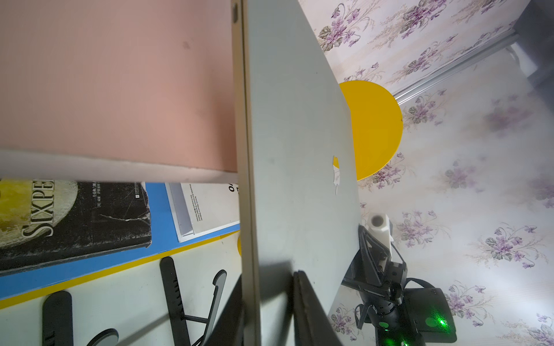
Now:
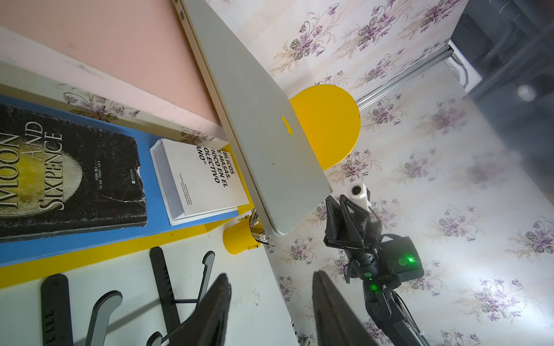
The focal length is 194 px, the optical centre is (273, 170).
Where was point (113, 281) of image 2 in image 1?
[120, 296]
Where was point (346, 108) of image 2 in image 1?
[388, 110]
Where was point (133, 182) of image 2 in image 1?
[137, 196]
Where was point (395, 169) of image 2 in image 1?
[434, 176]
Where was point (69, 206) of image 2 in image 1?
[60, 230]
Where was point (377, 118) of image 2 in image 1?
[414, 117]
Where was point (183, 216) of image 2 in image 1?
[192, 233]
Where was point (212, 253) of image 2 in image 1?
[224, 272]
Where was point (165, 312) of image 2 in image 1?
[174, 329]
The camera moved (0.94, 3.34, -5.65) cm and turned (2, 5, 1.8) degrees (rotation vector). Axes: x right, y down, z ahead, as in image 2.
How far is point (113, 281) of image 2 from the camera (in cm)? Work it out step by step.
Same point in image 1: (120, 296)
Lens distortion: small, but non-square pixels can throw off triangulation
Estimated depth ≈ 37.4 cm
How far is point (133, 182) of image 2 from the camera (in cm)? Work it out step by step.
Same point in image 1: (137, 196)
Lens distortion: small
With the camera's turn undone = (137, 196) rotated by (-2, -5, -1.8) degrees = (110, 210)
Parallax in y = 210 − 182 = 28 px
Pixels from centre = 210 − 170 = 40 px
Depth = (focal length × move down − pixels from centre × move ahead) / parallax = (194 × 3.34 − 40 × (-5.65)) / 28 = (647.96 − (-226)) / 28 = 873.96 / 28 = 31.2 cm
